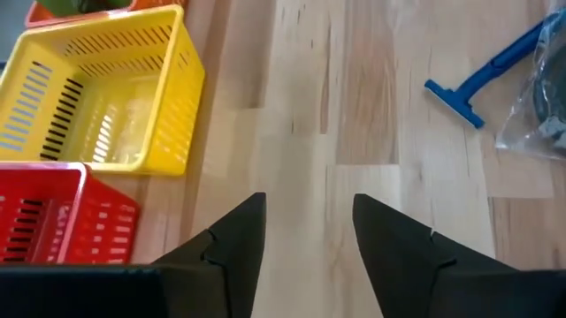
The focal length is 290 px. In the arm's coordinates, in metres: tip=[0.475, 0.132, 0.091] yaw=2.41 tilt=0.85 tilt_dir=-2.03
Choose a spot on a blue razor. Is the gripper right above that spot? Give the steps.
Blue razor: at (495, 66)
Where the gripper would land: (337, 243)
Offset right in the picture: about 0.100 m
Offset up in the picture: about 0.086 m
Picture right, in the arm's axes = (cos(yaw), sin(yaw)) = (cos(2.41), sin(2.41)) = (-0.744, 0.668)
Picture up, in the arm's axes = (-sin(yaw), cos(yaw)) = (-0.668, -0.744)
Move = offset right * picture right + offset up * picture up = 0.100 * (-0.744, 0.668) + 0.086 * (-0.668, -0.744) = (-0.132, 0.003) m
New position = tip + move = (0.475, 0.132) + (-0.132, 0.003) = (0.343, 0.135) m
Length of the move = sqrt((-0.132)^2 + 0.003^2) = 0.132 m
Lined up (within 0.02 m)? 0.132 >= 0.02, so no
